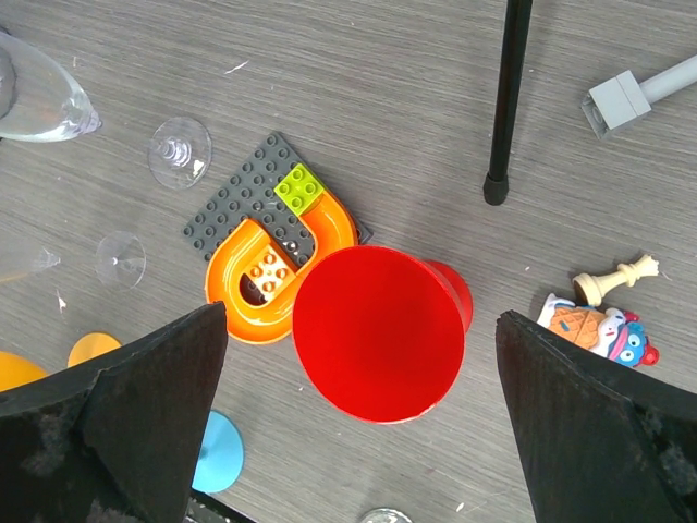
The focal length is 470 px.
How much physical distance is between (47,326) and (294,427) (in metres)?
0.285

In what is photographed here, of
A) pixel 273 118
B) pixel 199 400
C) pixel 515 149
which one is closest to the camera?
pixel 199 400

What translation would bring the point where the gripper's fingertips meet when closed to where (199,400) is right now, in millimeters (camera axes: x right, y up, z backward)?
(-43, -20, 21)

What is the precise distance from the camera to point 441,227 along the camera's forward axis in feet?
1.234

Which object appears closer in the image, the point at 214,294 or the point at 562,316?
the point at 562,316

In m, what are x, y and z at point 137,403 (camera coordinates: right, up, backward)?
(-0.042, -0.028, -0.095)

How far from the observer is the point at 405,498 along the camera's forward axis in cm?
37.8

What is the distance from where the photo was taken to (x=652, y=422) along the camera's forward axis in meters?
0.066

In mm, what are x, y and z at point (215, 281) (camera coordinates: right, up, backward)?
(-112, -17, -401)

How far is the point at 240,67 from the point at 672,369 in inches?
16.98

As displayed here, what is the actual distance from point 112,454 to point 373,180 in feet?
1.085

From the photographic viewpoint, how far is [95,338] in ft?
1.545

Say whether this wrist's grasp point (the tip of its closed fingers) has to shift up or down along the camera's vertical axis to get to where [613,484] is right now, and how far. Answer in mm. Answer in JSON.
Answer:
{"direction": "down", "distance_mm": 20}

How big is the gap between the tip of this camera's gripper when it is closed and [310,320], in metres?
0.091

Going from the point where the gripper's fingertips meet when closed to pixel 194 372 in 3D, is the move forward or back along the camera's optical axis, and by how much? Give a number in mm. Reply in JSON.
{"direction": "back", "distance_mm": 25}

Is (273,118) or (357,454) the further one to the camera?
(273,118)

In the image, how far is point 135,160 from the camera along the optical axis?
0.463 meters

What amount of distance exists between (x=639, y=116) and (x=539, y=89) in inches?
3.00

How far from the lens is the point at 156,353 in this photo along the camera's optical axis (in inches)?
4.09

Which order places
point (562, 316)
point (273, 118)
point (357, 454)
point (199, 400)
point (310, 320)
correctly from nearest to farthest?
point (199, 400) < point (310, 320) < point (562, 316) < point (357, 454) < point (273, 118)

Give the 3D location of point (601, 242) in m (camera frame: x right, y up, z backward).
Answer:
(0.188, 0.014, -0.341)

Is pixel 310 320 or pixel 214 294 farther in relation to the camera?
pixel 214 294

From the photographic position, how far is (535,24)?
0.359 m

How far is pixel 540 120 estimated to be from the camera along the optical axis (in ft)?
1.168

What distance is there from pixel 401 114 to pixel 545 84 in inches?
4.47

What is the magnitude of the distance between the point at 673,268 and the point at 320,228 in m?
0.263

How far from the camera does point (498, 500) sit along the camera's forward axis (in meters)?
0.358
